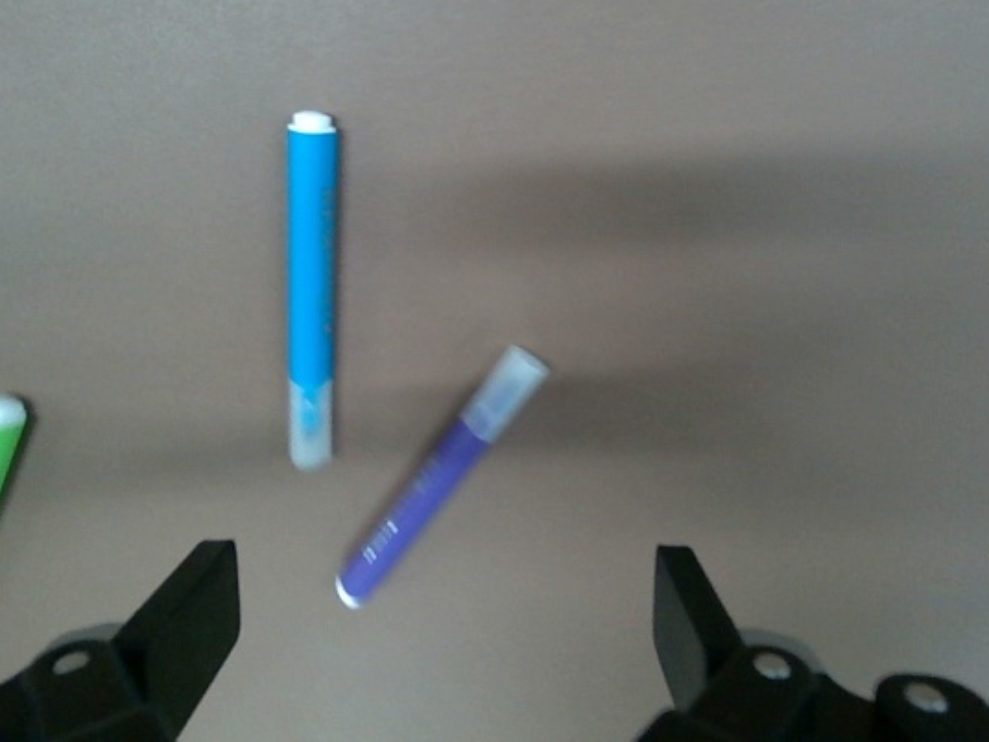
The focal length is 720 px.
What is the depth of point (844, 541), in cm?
30.6
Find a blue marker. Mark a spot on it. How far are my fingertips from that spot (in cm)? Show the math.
Where the fingertips would meet: pixel (453, 562), depth ≈ 16.4 cm
Blue marker: pixel (309, 131), depth ≈ 23.8 cm
Forward = object depth - fingertip depth = 23.8 - 16.4 = 7.4 cm
Right of the fingertips ≈ -5.3 cm
Down from the fingertips ≈ -11.6 cm
Distance = sqrt(forward^2 + right^2 + down^2) = sqrt(7.4^2 + (-5.3)^2 + (-11.6)^2) = 14.7 cm
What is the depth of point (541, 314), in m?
0.27
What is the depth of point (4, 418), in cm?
26.8
